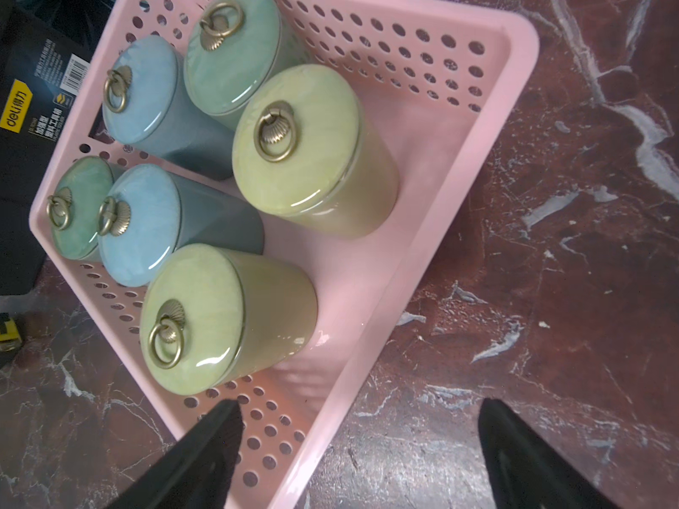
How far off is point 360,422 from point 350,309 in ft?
0.249

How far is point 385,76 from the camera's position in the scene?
20.3cm

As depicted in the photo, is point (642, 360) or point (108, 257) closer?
point (642, 360)

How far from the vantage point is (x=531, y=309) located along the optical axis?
0.169 m

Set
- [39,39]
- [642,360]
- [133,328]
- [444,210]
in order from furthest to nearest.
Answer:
[39,39]
[133,328]
[642,360]
[444,210]

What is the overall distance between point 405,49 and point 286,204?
0.115 meters

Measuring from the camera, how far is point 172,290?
0.174 m

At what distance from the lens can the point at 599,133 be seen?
0.534ft

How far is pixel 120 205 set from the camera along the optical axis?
7.97 inches

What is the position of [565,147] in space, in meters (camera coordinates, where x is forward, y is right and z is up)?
(0.170, 0.143, 0.063)

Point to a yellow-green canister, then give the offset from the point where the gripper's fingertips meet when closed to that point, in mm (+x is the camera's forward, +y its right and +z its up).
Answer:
(192, 321), offset (66, -86, 16)

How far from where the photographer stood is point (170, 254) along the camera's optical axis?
189 mm

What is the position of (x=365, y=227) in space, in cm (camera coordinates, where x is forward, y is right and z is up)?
(20.1, 1.9, 1.8)

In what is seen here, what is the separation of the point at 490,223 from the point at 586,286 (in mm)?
63

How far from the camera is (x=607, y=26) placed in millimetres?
166

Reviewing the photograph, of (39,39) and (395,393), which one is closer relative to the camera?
(395,393)

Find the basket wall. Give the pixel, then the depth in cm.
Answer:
(398, 282), 12.6 cm

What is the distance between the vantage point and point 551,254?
0.549ft

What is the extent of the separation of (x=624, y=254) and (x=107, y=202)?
0.325 m
